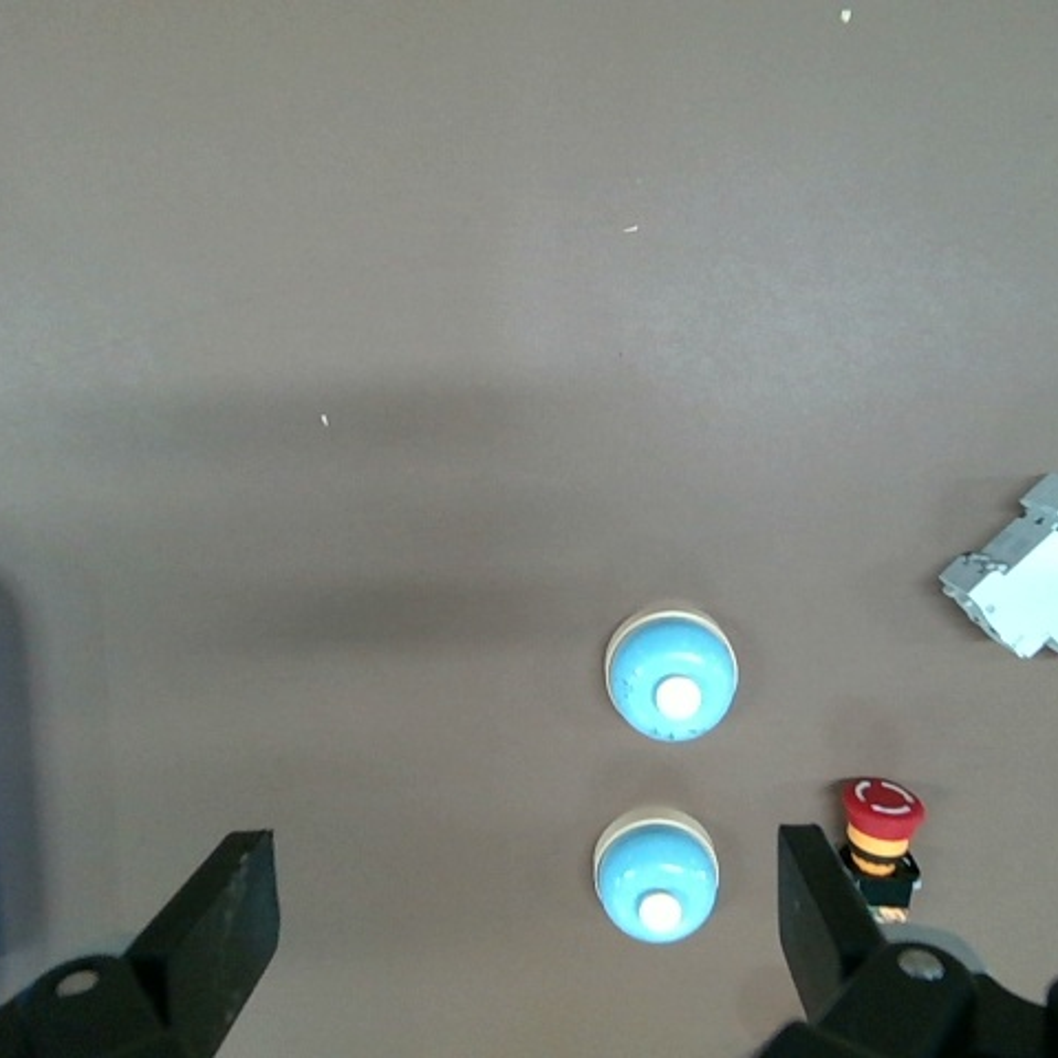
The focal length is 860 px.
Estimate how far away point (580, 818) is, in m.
0.44
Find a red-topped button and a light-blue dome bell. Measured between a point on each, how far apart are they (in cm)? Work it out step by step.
Red-topped button: at (882, 810), depth ≈ 40.7 cm
Light-blue dome bell: at (673, 671), depth ≈ 38.8 cm
Difference in the image plane ≈ 12.4 cm
Depth difference = 40.7 − 38.8 = 1.9 cm
Distance = √(difference in the image plane² + depth difference²) = √(12.4² + 1.9²) = 12.5 cm
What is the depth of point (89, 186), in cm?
38.4
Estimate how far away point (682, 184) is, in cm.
38.1
